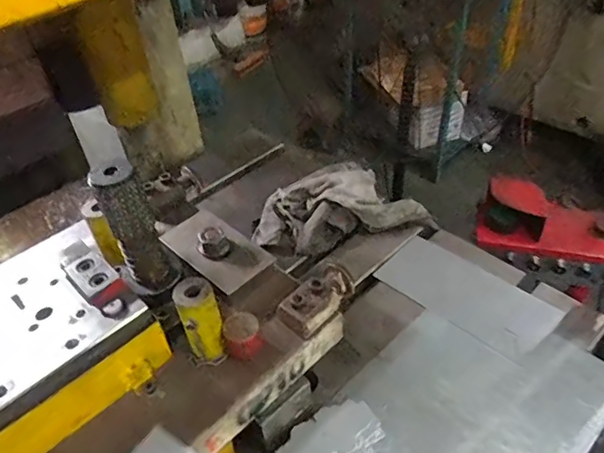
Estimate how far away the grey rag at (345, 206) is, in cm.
88.5
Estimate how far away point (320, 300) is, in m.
0.566
